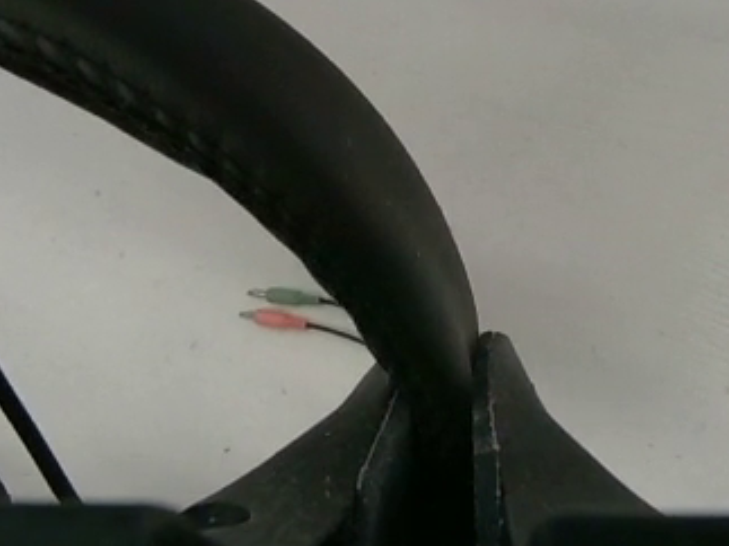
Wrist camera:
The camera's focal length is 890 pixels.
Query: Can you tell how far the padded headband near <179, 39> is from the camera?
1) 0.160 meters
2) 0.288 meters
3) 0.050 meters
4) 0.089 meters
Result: 4
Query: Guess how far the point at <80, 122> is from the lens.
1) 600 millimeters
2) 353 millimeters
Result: 1
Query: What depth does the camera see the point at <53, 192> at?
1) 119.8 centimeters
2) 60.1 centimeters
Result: 2
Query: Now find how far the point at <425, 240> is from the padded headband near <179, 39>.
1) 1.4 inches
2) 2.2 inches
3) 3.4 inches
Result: 1
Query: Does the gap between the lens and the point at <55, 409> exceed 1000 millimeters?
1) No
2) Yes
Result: 1
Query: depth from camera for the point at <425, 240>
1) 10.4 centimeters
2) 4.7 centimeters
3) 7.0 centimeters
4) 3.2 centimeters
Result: 1
